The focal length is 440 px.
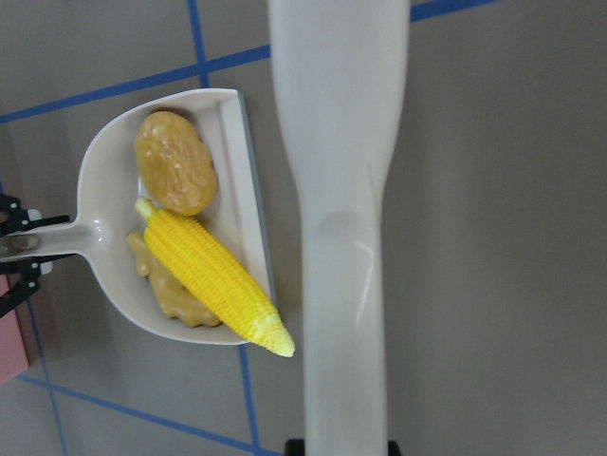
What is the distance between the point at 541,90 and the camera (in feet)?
0.898

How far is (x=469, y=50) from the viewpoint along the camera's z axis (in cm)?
28.8

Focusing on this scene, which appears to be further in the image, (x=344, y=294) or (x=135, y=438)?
(x=135, y=438)

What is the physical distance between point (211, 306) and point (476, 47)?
298 millimetres

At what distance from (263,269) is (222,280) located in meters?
0.039

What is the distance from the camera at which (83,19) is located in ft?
1.497

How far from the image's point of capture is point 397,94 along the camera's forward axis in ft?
0.503

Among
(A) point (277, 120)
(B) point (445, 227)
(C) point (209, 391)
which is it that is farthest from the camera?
(C) point (209, 391)

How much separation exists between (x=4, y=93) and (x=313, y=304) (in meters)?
0.597

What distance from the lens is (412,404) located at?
37.1 cm

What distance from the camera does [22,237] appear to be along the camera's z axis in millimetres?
437

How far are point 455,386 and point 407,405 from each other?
0.048 metres

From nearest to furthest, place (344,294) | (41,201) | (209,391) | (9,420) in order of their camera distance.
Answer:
(344,294) → (209,391) → (41,201) → (9,420)

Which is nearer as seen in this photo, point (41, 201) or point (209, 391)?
point (209, 391)

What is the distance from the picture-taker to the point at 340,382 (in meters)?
0.140

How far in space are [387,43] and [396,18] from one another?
1.0 cm

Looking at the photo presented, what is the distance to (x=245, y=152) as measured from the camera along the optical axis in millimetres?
390

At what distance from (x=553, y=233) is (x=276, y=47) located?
23.1 cm

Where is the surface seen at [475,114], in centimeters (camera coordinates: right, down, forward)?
(11.5, -7.5, 29.5)

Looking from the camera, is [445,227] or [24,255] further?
[24,255]

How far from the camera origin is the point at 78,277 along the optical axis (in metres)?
0.573

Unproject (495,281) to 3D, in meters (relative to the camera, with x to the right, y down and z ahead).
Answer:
(0.137, 0.039, 0.315)

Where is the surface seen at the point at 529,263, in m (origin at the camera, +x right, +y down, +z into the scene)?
(0.154, 0.025, 0.301)
